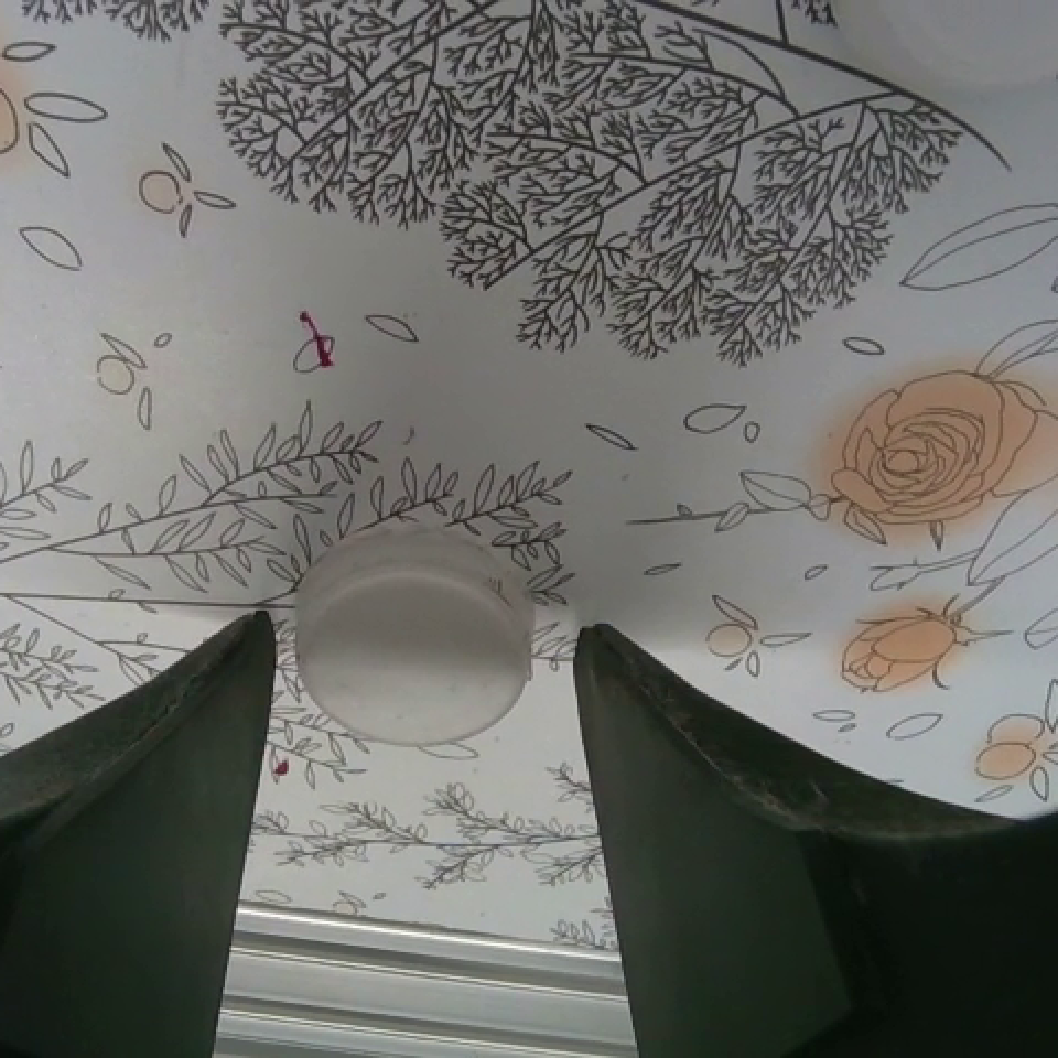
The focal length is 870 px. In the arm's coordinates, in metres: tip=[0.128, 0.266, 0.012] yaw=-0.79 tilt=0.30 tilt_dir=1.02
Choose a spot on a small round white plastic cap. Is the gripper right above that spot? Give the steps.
Small round white plastic cap: at (415, 635)
Going straight down, the gripper lands at: (421, 637)
Gap right in the picture ≈ -0.001 m
Gap up in the picture ≈ 0.005 m
Picture right, in the arm's axes = (cos(yaw), sin(yaw)) = (cos(-0.79), sin(-0.79)) = (0.704, -0.710)
Picture up, in the arm's axes = (-sin(yaw), cos(yaw)) = (0.710, 0.704)
Move = gap right * picture right + gap up * picture up = -0.001 * (0.704, -0.710) + 0.005 * (0.710, 0.704) = (0.003, 0.004) m
New position = tip + move = (0.128, 0.266) + (0.003, 0.004) = (0.131, 0.270) m
Length of the move = sqrt(0.003^2 + 0.004^2) = 0.005 m
Lined up (within 0.02 m)? 0.005 < 0.02, so yes
